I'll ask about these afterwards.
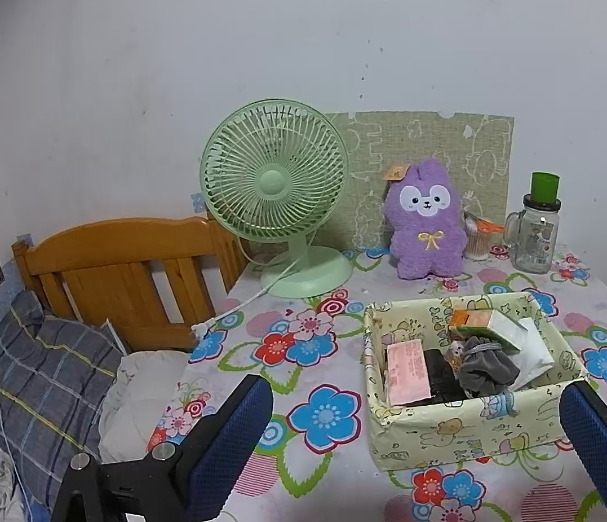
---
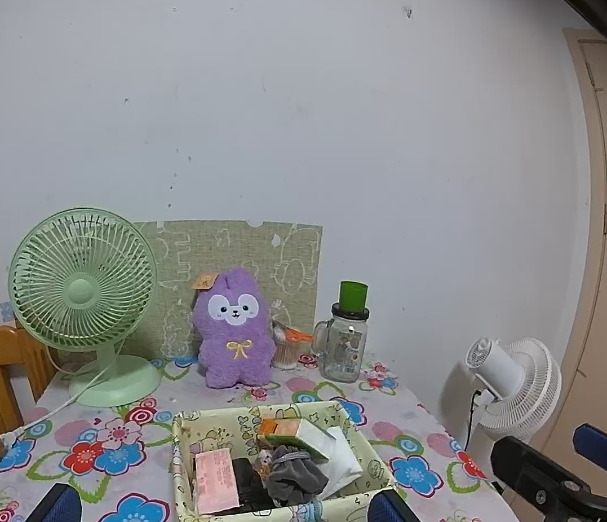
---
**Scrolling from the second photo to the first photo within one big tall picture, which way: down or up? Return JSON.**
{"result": "down"}

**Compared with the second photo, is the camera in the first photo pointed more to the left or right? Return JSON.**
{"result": "left"}

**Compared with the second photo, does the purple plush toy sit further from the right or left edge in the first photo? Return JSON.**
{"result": "left"}

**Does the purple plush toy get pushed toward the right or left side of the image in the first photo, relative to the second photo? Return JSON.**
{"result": "right"}

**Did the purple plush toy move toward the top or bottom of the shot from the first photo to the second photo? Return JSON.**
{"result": "bottom"}

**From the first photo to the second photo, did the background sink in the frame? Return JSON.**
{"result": "yes"}

